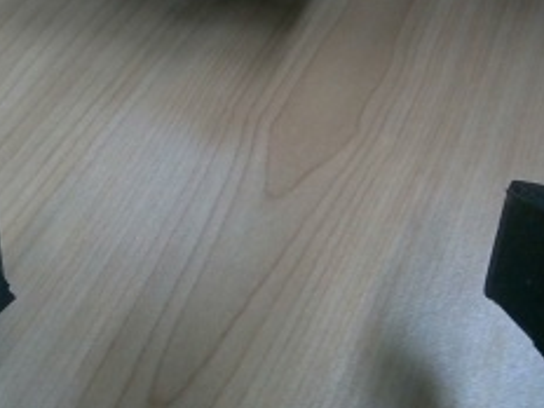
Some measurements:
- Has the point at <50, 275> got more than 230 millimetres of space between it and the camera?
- No.
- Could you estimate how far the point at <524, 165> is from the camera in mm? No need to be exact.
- It's 146 millimetres away.
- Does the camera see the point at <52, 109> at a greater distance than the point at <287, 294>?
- Yes.
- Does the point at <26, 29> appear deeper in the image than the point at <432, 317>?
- Yes.
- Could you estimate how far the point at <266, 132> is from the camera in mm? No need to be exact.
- About 148 millimetres from the camera.
